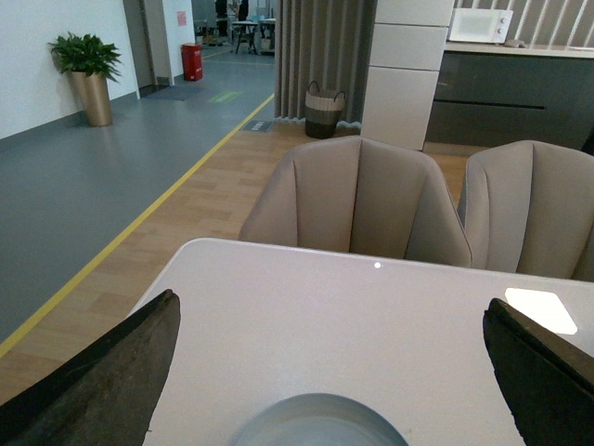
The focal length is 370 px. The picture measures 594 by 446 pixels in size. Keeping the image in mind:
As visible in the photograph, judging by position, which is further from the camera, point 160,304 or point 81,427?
point 160,304

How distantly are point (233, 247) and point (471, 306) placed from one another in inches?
18.21

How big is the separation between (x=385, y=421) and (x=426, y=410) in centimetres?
7.1

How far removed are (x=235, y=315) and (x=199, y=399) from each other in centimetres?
15.7

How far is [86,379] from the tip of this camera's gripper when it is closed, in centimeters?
5.9

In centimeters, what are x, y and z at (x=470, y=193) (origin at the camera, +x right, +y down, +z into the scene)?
(38.5, -7.6, 81.7)

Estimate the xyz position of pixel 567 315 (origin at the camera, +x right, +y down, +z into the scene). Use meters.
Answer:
(0.457, 0.147, 0.619)

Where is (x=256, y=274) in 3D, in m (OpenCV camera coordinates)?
(-0.074, 0.086, 0.691)

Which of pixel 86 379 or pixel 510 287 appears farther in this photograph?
pixel 510 287

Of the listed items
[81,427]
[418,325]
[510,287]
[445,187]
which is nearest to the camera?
[81,427]

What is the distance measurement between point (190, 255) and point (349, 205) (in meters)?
0.362

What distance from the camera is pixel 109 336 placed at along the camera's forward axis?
7.7 centimetres

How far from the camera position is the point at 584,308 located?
63.5 cm

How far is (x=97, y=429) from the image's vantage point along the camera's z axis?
0.066m

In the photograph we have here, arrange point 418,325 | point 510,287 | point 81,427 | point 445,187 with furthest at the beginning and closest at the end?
point 445,187 → point 510,287 → point 418,325 → point 81,427

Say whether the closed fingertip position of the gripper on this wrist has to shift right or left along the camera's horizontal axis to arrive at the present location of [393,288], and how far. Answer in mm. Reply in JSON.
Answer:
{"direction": "right", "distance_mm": 165}

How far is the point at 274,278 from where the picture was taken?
68.4cm

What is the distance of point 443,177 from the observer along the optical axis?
798 mm

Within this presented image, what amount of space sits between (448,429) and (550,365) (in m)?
0.431

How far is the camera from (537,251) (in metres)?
0.894

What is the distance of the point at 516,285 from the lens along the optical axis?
26.66 inches

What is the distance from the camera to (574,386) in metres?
0.070

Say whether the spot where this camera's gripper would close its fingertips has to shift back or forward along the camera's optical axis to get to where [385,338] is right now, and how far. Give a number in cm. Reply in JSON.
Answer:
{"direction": "forward", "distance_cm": 45.8}

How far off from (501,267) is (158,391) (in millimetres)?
968

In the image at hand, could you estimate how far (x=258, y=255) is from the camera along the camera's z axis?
0.750 m

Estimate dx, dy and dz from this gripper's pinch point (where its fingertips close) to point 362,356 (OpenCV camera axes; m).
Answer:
(0.085, 0.162, 0.427)

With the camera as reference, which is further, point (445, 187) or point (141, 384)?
point (445, 187)
